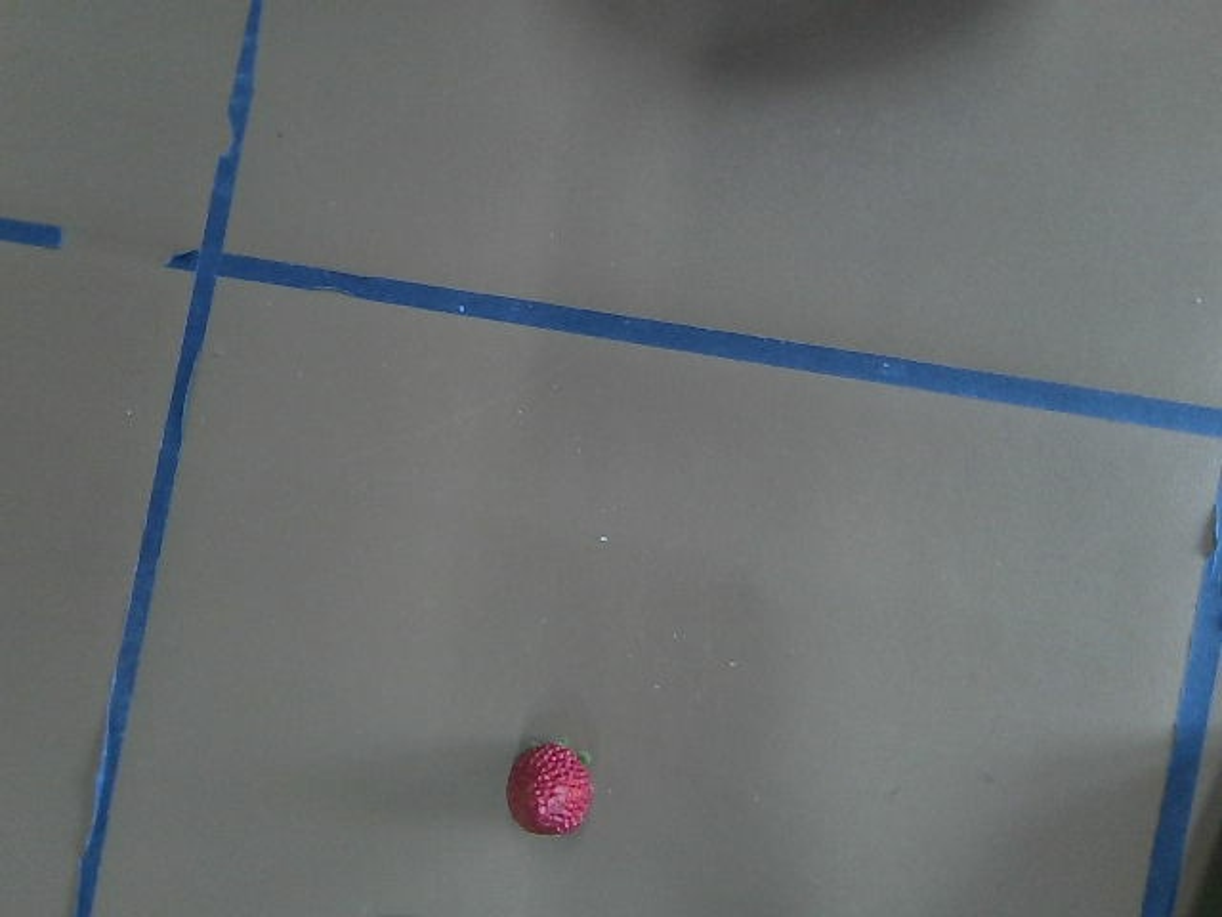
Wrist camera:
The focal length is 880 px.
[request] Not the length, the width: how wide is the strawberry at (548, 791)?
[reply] 3.1 cm.
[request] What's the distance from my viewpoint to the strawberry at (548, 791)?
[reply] 31.0 cm.
